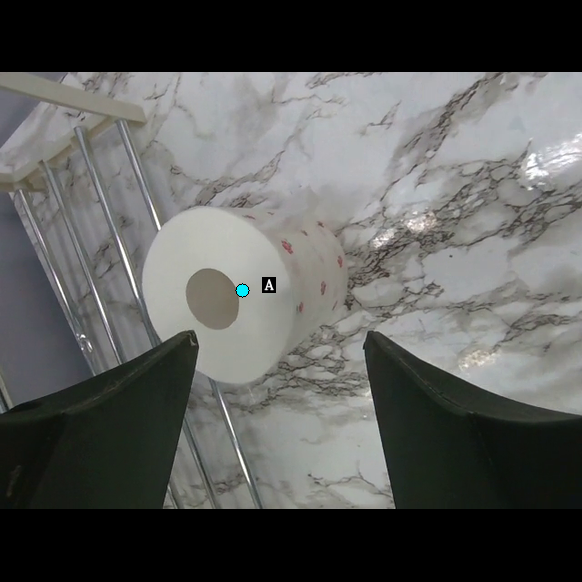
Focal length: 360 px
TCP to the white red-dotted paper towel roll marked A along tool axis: 48 mm
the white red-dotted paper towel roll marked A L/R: Left
